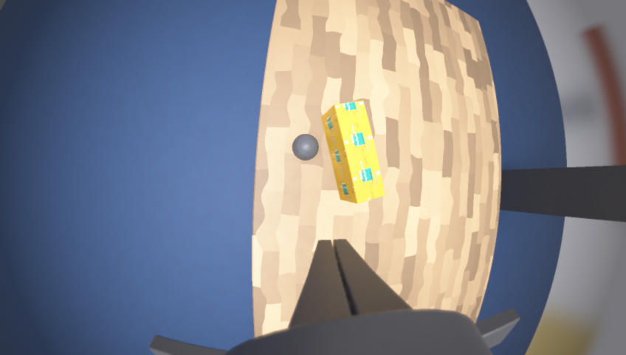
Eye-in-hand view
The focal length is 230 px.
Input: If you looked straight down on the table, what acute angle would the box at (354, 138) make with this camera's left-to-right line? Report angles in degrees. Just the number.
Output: 77
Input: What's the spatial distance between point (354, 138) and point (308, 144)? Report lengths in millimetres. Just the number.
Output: 69
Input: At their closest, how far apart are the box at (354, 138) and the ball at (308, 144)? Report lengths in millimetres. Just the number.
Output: 22
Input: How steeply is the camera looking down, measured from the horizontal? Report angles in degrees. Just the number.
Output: 77
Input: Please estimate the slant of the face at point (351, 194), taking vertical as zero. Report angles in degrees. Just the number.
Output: 1
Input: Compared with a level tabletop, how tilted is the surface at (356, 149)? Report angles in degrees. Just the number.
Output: 0
